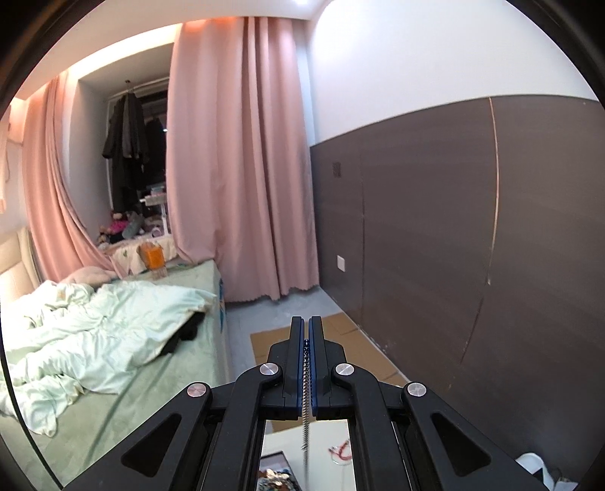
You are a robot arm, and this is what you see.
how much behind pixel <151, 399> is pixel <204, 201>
0.93 m
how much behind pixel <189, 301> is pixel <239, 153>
0.55 m
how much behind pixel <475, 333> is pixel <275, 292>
1.13 m
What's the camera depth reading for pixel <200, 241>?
1.44 m
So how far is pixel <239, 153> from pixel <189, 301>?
1.03 m
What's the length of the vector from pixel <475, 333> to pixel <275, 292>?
1.37 m
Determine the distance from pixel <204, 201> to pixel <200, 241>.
0.26 m
